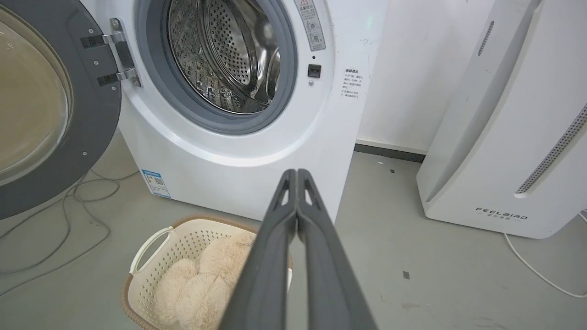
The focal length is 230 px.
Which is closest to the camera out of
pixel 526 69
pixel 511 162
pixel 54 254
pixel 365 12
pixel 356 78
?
pixel 365 12

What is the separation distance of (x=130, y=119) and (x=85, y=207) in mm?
421

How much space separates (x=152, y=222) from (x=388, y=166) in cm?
89.7

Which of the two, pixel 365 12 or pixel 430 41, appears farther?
pixel 430 41

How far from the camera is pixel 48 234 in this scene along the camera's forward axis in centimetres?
63.5

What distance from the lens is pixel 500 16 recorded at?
467mm

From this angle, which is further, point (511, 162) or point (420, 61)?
point (420, 61)

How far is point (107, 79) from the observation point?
44.5 centimetres

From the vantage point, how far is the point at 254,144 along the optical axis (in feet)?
1.71

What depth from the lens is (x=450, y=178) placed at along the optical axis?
621mm

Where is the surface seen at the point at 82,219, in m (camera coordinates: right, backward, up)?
(-0.667, -0.686, -0.183)

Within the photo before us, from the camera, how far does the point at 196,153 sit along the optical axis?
571 mm

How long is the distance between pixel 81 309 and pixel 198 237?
30.7cm

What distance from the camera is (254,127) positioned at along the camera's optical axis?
19.49 inches

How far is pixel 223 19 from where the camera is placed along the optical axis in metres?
0.72

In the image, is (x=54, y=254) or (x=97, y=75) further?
(x=54, y=254)

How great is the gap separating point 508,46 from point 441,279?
1.860ft

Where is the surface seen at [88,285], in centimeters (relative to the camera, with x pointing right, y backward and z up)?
(-50.9, -53.0, -30.8)

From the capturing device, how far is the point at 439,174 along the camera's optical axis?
67.0cm

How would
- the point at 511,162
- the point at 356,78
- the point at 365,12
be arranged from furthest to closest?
1. the point at 511,162
2. the point at 356,78
3. the point at 365,12

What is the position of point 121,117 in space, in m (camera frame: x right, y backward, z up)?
(-0.437, -0.561, 0.114)

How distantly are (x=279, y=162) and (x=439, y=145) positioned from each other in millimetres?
527

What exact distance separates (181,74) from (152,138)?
7.04 inches
